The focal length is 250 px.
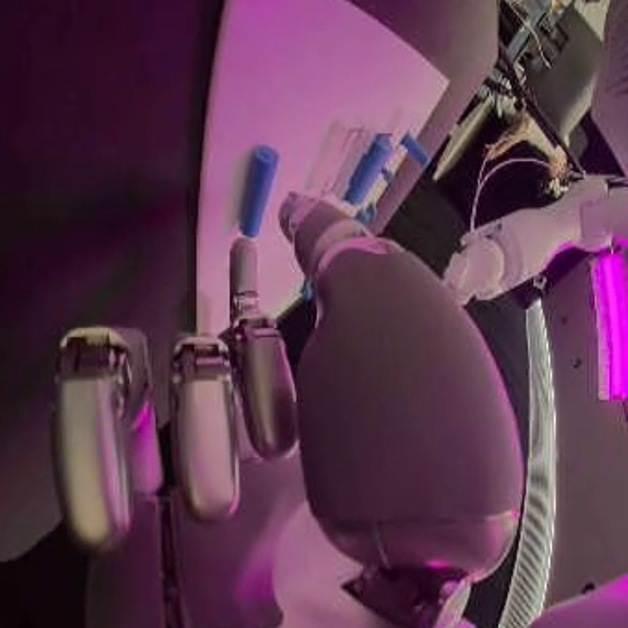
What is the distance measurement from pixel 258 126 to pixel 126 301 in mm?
110

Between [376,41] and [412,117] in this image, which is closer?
[376,41]

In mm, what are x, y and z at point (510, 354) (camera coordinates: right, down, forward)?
(1845, 310, 1922)

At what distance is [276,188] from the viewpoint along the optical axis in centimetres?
16.8

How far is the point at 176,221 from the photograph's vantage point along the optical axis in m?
0.118

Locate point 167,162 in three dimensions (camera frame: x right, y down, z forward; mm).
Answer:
(-64, -54, 91)

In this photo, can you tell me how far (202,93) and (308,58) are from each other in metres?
0.059

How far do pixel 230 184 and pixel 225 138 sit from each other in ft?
0.090

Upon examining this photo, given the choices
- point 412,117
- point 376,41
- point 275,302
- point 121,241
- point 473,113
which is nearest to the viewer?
point 121,241

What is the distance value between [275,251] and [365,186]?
0.101 metres

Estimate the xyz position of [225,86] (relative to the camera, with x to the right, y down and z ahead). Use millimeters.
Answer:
(-36, -77, 83)

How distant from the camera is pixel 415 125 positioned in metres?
0.302

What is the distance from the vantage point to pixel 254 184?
5.09 inches

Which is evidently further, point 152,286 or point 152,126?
point 152,286

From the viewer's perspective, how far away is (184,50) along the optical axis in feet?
0.206

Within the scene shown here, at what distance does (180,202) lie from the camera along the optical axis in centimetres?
11.3

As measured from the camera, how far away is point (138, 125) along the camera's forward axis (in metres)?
0.069

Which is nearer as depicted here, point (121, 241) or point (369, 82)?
point (121, 241)

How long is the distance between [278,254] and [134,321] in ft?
0.490

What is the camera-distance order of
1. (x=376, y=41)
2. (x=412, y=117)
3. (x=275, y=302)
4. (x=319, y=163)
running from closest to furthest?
1. (x=376, y=41)
2. (x=319, y=163)
3. (x=412, y=117)
4. (x=275, y=302)

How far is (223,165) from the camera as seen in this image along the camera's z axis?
11.5 centimetres

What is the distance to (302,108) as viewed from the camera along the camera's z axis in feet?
0.425

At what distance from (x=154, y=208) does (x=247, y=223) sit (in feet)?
0.199
